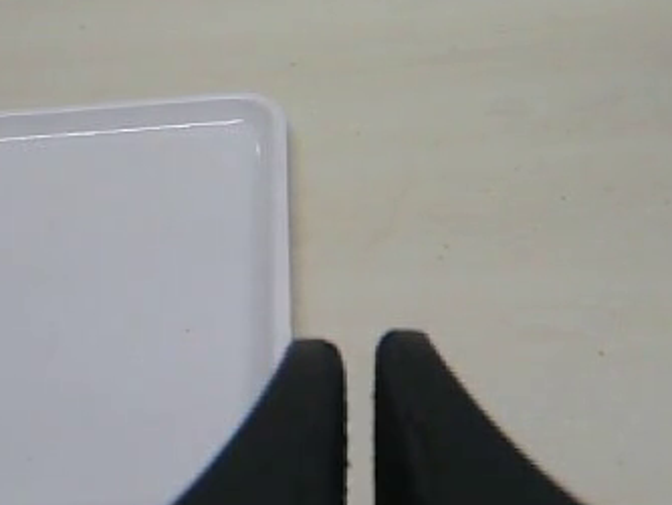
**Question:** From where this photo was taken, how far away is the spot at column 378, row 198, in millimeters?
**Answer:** 471 millimeters from the camera.

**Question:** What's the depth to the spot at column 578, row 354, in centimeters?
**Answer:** 38.6 centimeters.

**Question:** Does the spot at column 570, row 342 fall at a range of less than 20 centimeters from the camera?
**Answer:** nope

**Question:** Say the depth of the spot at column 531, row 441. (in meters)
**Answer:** About 0.354 meters from the camera.

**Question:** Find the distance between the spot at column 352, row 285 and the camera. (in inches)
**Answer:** Depth: 16.6 inches.

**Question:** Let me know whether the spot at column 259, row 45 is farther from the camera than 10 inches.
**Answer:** yep

